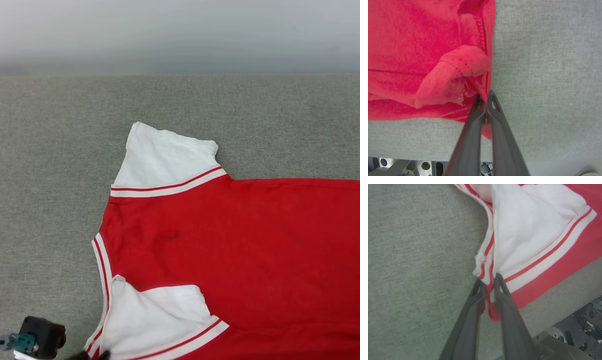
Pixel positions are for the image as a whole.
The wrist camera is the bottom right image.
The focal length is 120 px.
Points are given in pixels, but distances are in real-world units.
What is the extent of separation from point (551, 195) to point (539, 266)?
78mm

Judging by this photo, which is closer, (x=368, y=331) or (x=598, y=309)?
(x=368, y=331)

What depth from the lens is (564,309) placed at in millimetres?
145

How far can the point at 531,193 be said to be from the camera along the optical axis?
0.114 m

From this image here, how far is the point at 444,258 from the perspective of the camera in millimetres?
109

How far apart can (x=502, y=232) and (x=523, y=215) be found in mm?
24

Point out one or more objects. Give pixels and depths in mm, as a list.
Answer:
- garment (535, 232): 109 mm

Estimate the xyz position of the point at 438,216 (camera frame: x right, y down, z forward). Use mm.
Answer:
(-41, -50, 108)

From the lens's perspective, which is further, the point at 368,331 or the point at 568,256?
the point at 568,256

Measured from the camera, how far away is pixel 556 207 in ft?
0.398

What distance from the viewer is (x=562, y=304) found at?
0.470ft

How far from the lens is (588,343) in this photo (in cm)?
40.1

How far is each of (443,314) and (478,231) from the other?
0.268 feet

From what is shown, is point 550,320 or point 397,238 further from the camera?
point 550,320

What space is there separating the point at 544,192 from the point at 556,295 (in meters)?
0.118

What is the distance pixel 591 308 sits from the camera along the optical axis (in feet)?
1.307

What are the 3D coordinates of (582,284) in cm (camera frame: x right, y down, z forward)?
(13.0, 1.7, 14.8)

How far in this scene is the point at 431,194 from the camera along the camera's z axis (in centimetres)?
10.7
